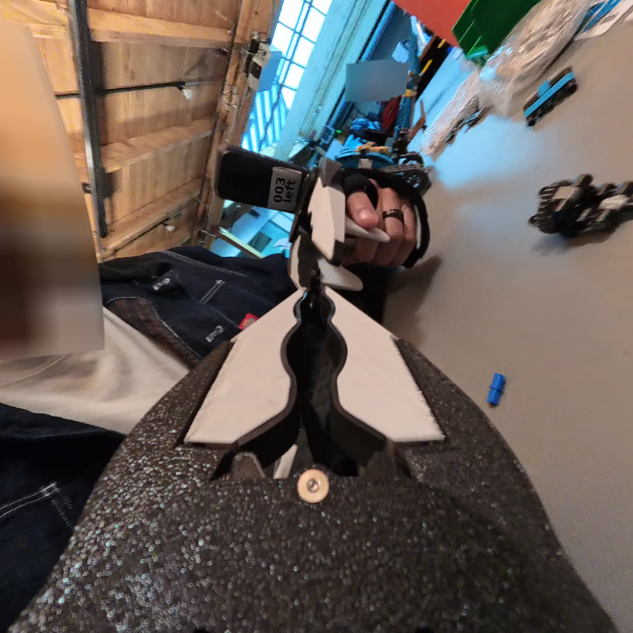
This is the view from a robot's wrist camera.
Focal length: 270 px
So which is further, the point at (146, 406) or the gear assembly at (582, 209)? Tell me briefly.
The point at (146, 406) sits farther back.
Would you say the point at (283, 198) lies more than 10 cm from where the camera is?
Yes.
Could you check which is nearer to the camera, the point at (247, 23) or the point at (156, 332)? Tell me briefly.
Going with the point at (156, 332).
The point at (320, 42) — depth? [cm] Tell me briefly.
About 471 cm from the camera.
